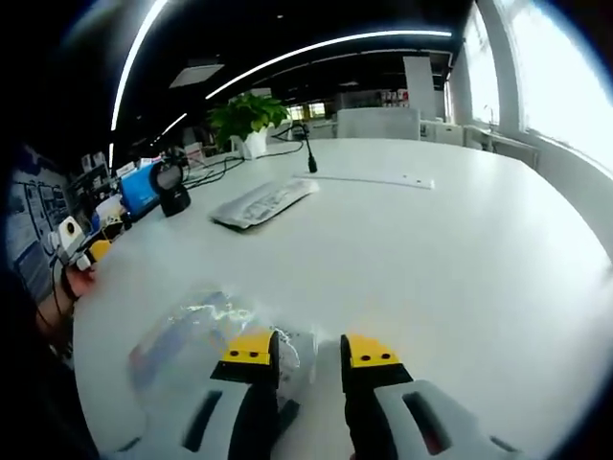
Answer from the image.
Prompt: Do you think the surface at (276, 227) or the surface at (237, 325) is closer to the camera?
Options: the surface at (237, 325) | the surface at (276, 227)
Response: the surface at (237, 325)

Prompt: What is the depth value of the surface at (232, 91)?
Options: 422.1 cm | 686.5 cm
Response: 422.1 cm

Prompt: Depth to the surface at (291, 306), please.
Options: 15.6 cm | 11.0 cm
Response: 15.6 cm

